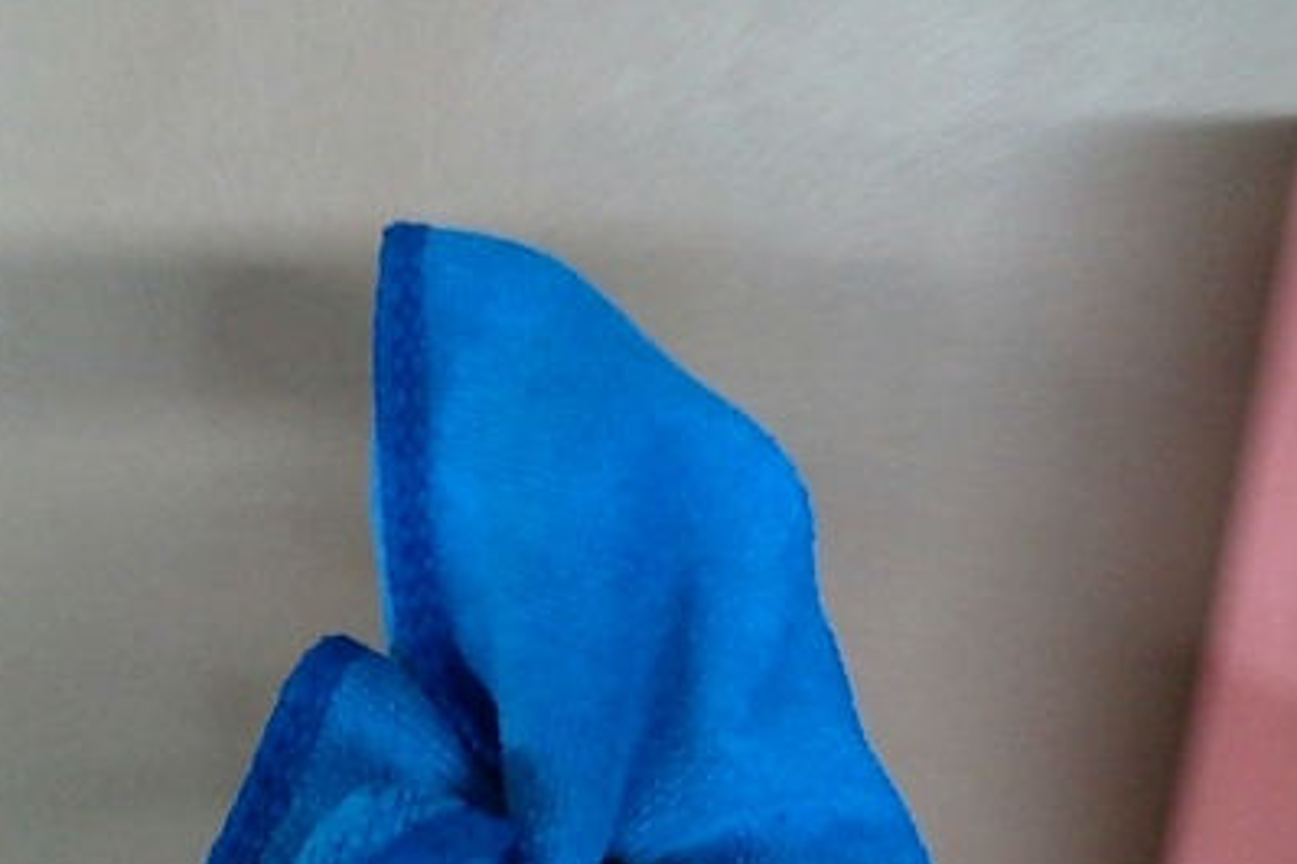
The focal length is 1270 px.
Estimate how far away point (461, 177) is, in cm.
23.3
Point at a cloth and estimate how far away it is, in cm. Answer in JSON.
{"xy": [607, 679], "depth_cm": 15.1}
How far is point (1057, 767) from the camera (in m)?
0.26
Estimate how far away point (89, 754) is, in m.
0.26
